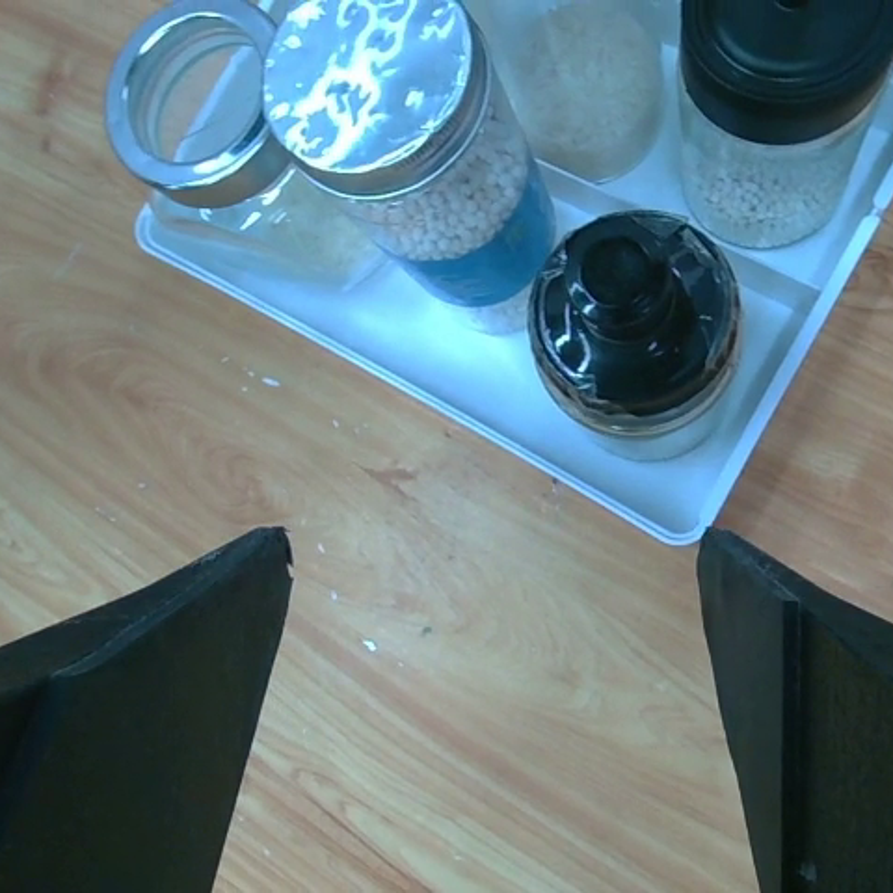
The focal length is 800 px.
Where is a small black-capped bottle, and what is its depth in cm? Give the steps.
Location: (635, 335)
Edges: (529, 323), (737, 323)
Apparent size = 737 - 529 = 208 px
Actual size ≈ 5.6 cm
Depth = focal length × actual size / apparent size = 800 × 5.6 / 208 = 21.5 cm
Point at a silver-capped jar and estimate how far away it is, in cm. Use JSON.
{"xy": [421, 131], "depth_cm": 19.0}
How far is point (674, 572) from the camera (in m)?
0.314
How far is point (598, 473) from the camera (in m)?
0.322
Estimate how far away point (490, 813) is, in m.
0.317
